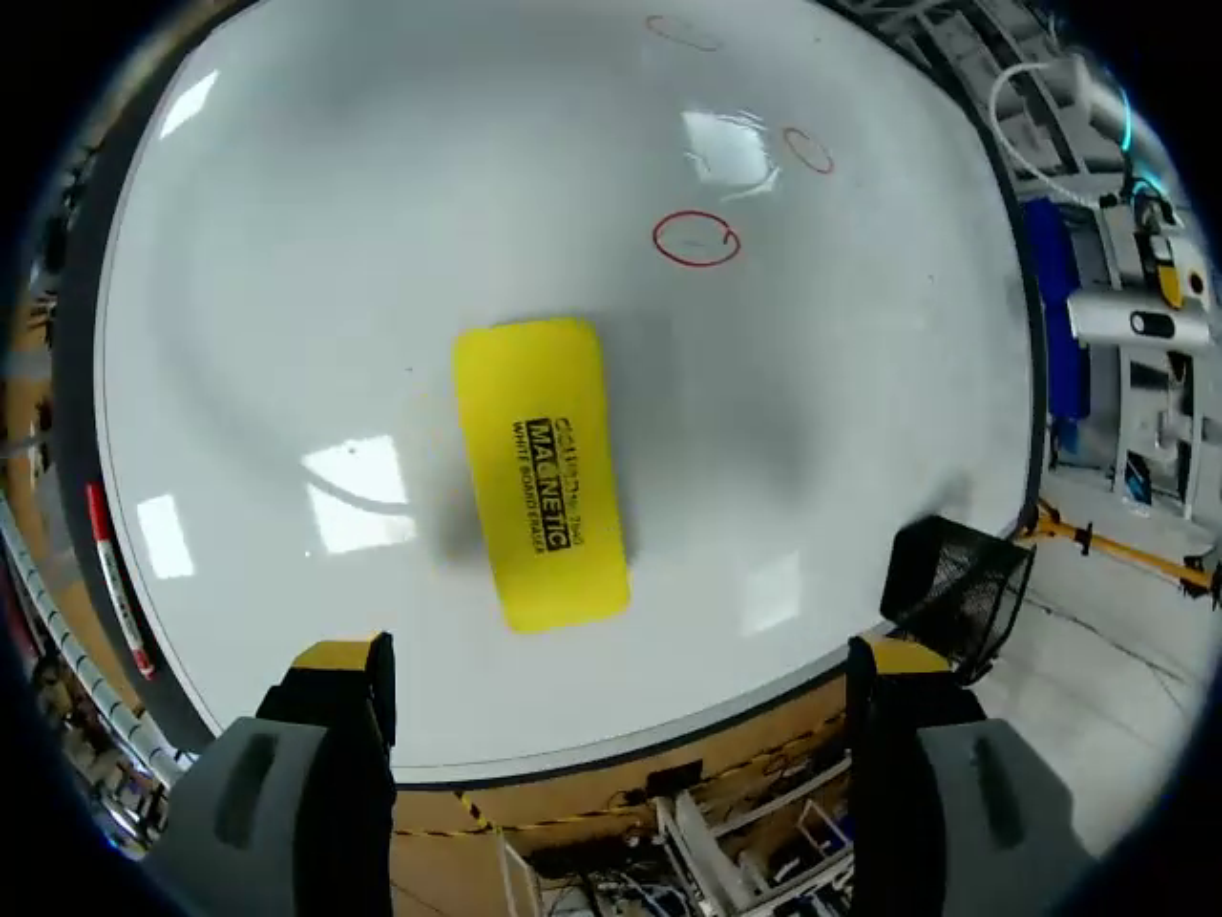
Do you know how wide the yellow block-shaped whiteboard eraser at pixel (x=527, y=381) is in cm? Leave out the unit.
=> 4.6
